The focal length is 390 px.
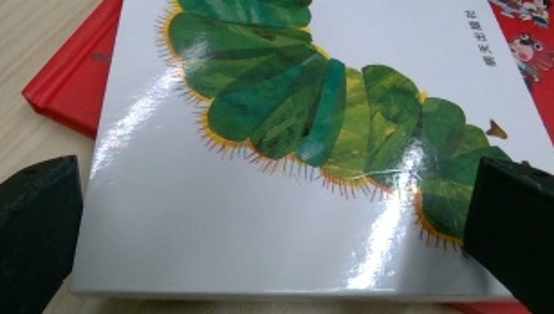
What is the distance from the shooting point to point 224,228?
9.2cm

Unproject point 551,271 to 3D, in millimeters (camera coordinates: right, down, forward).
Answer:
(46, 19, 71)

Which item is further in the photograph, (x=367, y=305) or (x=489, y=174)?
(x=367, y=305)

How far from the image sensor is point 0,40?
0.432 ft

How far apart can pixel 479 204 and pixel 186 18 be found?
0.297 ft

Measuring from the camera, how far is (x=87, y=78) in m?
0.120

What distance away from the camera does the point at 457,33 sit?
135 mm

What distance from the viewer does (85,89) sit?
0.118 metres

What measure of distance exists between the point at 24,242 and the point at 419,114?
0.103m

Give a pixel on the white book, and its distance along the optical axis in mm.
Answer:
(264, 188), 98 mm

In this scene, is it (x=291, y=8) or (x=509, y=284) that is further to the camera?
(x=291, y=8)

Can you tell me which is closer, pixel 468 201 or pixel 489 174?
pixel 489 174

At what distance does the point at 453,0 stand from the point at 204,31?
0.090 meters

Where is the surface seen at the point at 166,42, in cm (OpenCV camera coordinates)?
(-3.0, -3.1, 10.3)

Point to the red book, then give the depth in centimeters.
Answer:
[74,69], 12.0 centimeters

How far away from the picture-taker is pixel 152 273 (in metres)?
0.086

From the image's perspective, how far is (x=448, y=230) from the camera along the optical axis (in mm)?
100

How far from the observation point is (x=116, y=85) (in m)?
0.095

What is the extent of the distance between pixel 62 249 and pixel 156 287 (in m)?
0.022
